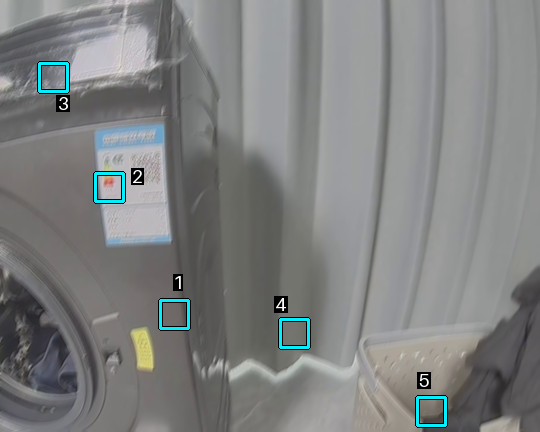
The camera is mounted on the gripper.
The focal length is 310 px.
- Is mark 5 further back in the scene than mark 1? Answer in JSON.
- {"value": true}
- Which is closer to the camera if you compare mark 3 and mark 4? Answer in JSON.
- {"value": "mark 3"}
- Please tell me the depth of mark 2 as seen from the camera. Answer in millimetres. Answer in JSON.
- {"value_mm": 269}
